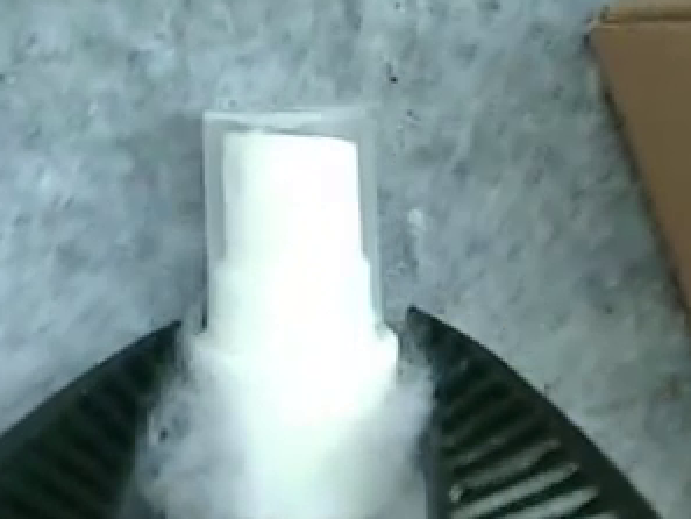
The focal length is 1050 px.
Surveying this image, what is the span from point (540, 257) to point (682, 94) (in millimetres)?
27

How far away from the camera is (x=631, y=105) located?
0.408 ft

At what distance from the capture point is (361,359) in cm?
10.9

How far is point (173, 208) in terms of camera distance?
115mm

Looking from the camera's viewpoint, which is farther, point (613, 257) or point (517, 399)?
point (613, 257)

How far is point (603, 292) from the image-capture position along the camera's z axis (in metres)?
0.134

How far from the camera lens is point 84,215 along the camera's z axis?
0.368ft

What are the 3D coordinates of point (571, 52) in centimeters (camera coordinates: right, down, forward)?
(2.7, -2.5, 12.6)

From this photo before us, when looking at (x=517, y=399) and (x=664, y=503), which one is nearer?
(x=517, y=399)

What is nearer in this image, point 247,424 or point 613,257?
point 247,424

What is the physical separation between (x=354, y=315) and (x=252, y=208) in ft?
0.050

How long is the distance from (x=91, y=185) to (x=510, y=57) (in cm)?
5.1

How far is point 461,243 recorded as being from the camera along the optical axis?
12.7 centimetres

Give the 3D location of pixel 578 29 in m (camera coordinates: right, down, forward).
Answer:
(0.027, -0.027, 0.126)

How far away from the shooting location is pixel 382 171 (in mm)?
122

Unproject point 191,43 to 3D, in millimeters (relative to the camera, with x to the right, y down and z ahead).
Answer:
(-17, -24, 112)

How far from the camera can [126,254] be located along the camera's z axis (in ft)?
0.375

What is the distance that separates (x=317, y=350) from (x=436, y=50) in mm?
38

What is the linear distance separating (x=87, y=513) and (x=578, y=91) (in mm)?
74

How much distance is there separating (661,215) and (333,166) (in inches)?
1.78

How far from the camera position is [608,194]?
5.19 inches
